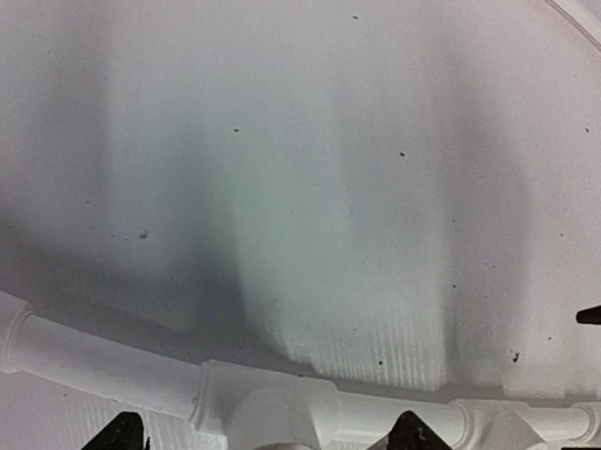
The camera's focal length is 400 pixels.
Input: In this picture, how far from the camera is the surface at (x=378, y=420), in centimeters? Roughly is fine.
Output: 18 centimeters.
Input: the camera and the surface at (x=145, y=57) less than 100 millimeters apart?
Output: No.
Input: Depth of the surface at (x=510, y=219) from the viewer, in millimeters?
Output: 258 millimeters.
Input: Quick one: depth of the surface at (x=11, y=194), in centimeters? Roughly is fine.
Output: 16 centimeters.
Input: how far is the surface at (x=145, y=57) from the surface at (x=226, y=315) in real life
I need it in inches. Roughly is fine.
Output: 6 inches.
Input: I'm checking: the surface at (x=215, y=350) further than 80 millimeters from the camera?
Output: Yes.
